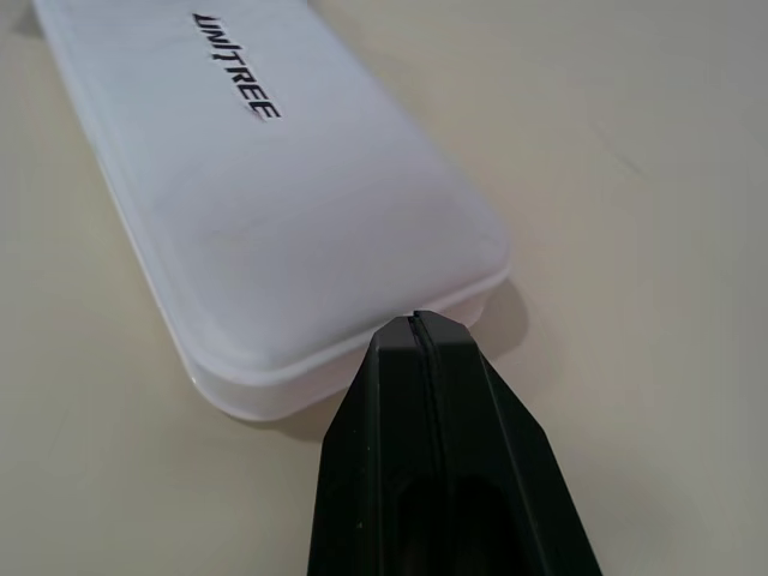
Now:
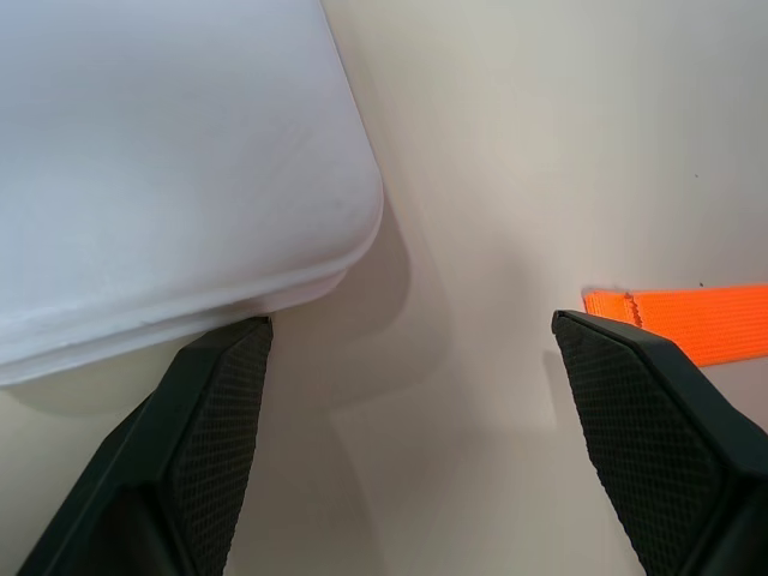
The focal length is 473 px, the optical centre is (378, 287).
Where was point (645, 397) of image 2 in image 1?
on the gripper
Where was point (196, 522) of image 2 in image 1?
on the gripper
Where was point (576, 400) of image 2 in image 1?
on the gripper
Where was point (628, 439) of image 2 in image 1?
on the gripper
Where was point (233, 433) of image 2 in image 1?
on the gripper
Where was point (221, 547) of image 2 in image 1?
on the gripper
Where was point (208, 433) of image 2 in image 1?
on the gripper
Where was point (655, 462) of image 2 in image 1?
on the gripper
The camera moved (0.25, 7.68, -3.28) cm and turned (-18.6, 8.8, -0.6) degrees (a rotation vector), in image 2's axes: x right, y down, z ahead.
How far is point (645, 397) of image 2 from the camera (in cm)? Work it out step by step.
In image 1: it moves with the camera, so can't triangulate
Depth ≈ 6.9 cm
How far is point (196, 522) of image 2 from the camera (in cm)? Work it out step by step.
In image 1: it moves with the camera, so can't triangulate
Depth ≈ 6.1 cm
